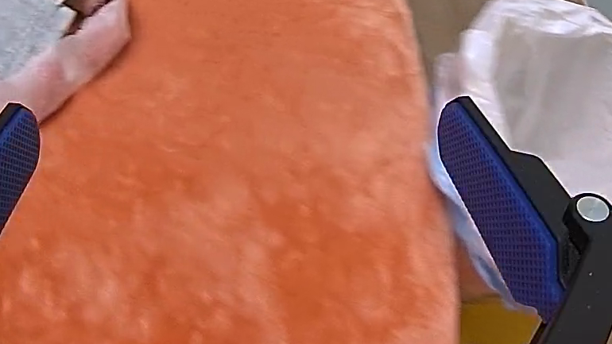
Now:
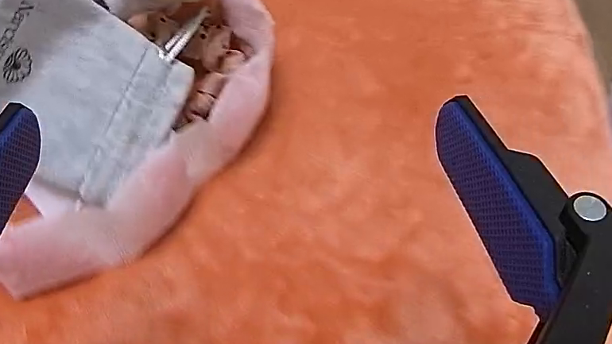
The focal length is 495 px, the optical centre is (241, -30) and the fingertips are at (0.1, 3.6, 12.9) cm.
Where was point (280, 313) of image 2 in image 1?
[119, 175]
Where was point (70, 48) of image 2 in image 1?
out of view
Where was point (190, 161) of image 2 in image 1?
[66, 65]
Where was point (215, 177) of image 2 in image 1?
[86, 85]
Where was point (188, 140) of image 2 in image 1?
[64, 47]
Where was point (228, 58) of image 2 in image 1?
[99, 8]
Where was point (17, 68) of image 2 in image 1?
out of view
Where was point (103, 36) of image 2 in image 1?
out of view
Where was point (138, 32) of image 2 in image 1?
out of view
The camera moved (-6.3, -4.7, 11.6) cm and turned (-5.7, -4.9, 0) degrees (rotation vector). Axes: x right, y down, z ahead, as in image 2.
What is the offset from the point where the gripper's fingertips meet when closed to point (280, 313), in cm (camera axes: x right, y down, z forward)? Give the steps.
Same point in image 1: (119, 175)
Lens distortion: too large to triangulate
Estimated depth ≈ 16.5 cm
Right of the camera ≈ 1.6 cm
Down from the camera ≈ 14.0 cm
Offset = (right, down, depth) - fingertips = (1.6, 14.0, 16.5) - (0.1, 3.6, 12.9) = (1.5, 10.4, 3.6) cm
Between the fingers? no
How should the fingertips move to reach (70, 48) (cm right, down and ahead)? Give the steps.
Same point in image 1: out of view, so can't triangulate
Estimated depth ≈ 19.1 cm
Right of the camera ≈ -7.0 cm
Down from the camera ≈ 3.2 cm
Offset = (right, down, depth) - fingertips = (-7.0, 3.2, 19.1) - (0.1, 3.6, 12.9) = (-7.1, -0.4, 6.2) cm
Between the fingers? no
